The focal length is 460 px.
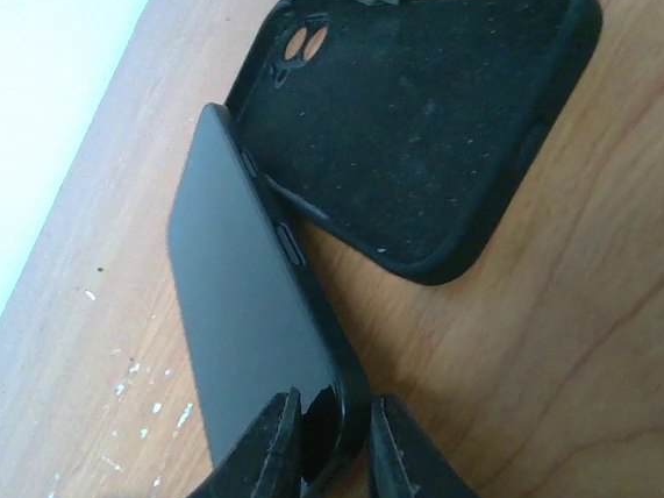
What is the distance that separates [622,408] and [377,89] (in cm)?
10.7

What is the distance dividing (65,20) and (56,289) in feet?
0.955

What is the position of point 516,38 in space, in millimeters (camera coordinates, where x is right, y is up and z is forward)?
(44, 50, 108)

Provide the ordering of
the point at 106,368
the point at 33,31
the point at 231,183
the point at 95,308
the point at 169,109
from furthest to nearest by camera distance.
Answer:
the point at 33,31 → the point at 169,109 → the point at 95,308 → the point at 106,368 → the point at 231,183

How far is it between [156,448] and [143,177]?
183 millimetres

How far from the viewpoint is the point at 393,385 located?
10.7 cm

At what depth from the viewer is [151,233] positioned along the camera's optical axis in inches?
9.95

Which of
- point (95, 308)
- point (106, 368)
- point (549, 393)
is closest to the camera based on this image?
point (549, 393)

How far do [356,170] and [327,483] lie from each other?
0.084 m

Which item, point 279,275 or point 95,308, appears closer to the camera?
point 279,275

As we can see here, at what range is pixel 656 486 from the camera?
0.068m

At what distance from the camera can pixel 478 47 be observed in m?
0.116

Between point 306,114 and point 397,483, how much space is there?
0.442ft

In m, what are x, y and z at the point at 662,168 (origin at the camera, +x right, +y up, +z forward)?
(0.060, 0.015, 0.082)

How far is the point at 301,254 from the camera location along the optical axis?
11.8 cm

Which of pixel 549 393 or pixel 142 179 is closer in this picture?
pixel 549 393

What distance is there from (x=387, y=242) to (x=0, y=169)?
1.714 feet

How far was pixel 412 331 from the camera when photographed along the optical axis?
10.9 centimetres

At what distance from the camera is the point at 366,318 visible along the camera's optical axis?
0.394 ft

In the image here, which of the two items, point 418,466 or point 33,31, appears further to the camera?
point 33,31

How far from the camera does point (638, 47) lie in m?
0.092

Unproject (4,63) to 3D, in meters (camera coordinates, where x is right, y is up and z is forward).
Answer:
(-0.328, 0.186, 0.451)

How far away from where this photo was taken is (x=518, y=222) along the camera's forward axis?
98 mm
